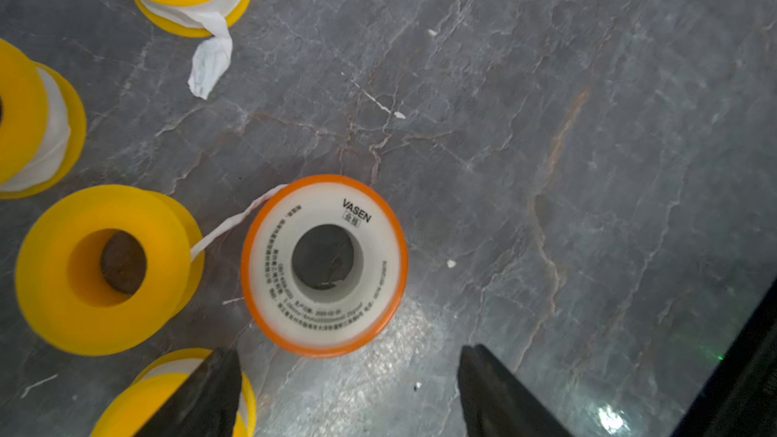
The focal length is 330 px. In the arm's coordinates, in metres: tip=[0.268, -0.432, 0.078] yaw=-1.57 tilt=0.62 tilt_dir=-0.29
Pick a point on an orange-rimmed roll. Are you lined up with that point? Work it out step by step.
Orange-rimmed roll: pixel (323, 266)
Spot straight below the gripper: (327, 314)
Error right in the image ≈ 0.001 m
Error up in the image ≈ 0.015 m
Image right, in the arm's axes = (cos(yaw), sin(yaw)) = (cos(-1.57), sin(-1.57)) = (0.001, -1.000)
Image up, in the arm's axes = (-sin(yaw), cos(yaw)) = (1.000, 0.001)
Move = error right × image right + error up × image up = 0.001 × (0.001, -1.000) + 0.015 × (1.000, 0.001) = (0.015, -0.001) m
Goal = tip + move = (0.268, -0.432) + (0.015, -0.001) = (0.283, -0.433) m
Distance to move = √(0.015² + (-0.001)²) = 0.015 m
Lined up (within 0.02 m)? 0.015 < 0.02, so yes
